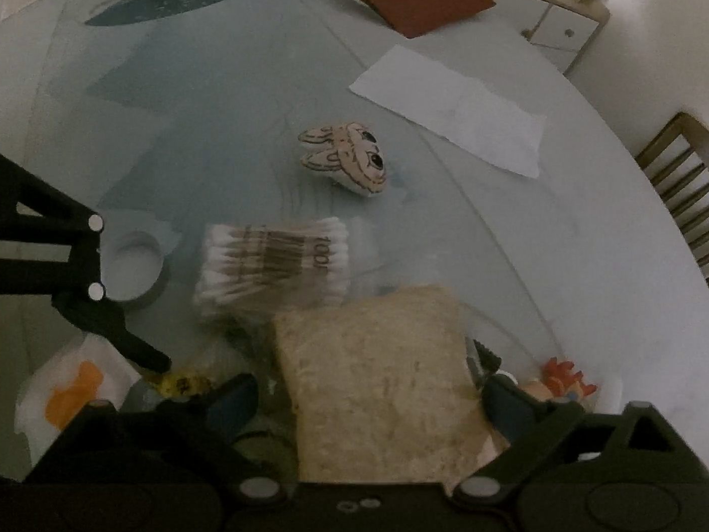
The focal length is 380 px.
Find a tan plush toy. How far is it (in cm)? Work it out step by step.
Location: (347, 156)
Opposite edges: (305, 167), (382, 156)
Size in pixels = √((382 − 305)² + (167 − 156)²) = 78 px
True size ≈ 5.2 cm
Distance = focal length × true size ÷ size in pixels = 380 × 5.2 ÷ 78 = 25.3 cm
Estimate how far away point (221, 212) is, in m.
0.222
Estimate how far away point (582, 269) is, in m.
0.287
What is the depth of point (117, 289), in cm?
18.5
